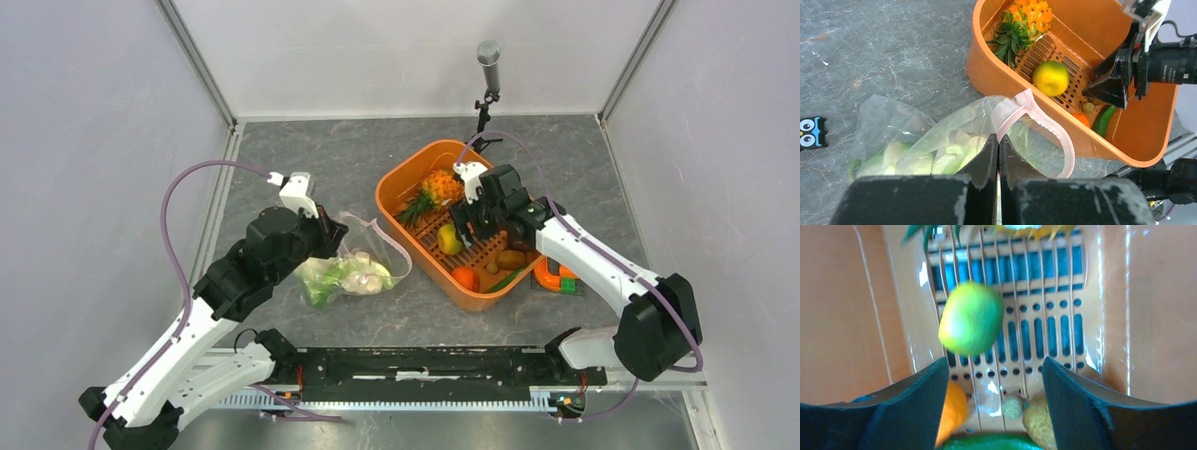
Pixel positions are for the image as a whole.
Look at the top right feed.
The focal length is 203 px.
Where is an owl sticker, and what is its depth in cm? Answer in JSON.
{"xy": [810, 132], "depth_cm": 29.4}
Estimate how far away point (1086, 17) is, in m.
0.42
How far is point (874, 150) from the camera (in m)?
0.33
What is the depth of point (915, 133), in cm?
35.6
